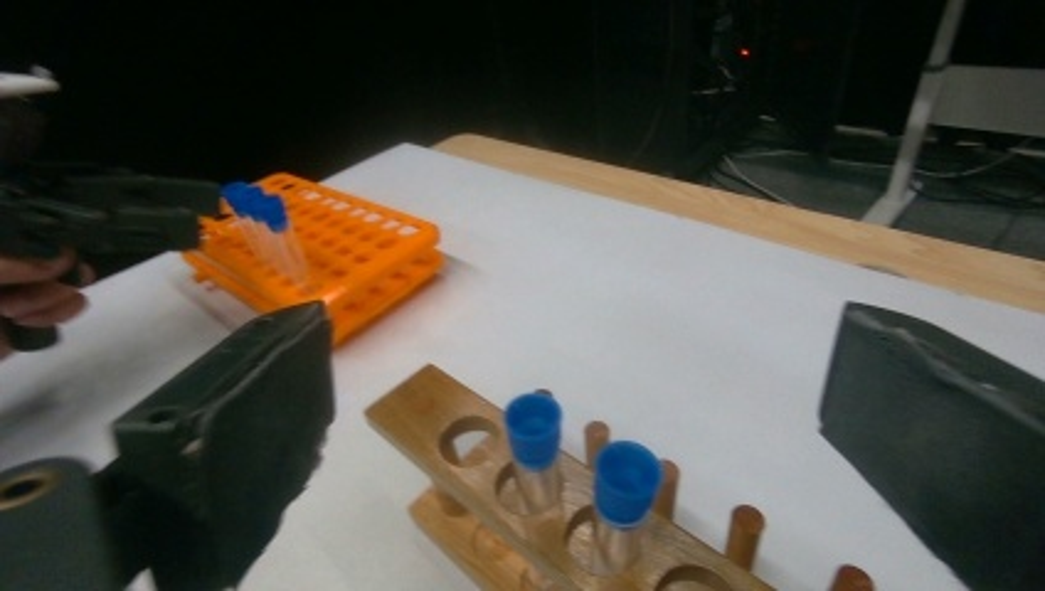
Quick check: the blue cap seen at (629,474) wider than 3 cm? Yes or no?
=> No.
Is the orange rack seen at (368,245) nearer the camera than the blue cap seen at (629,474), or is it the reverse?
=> The blue cap.
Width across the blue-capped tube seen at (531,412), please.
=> 1.2 cm.
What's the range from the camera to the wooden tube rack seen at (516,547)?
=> 16.7 cm.
